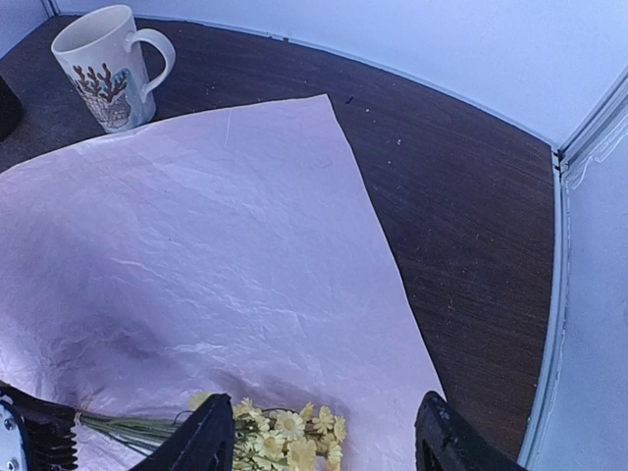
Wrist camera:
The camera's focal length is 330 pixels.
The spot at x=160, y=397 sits twenty-three centimetres from the camera.
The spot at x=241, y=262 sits twenty-eight centimetres from the camera.
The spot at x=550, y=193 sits thirty-five centimetres from the camera.
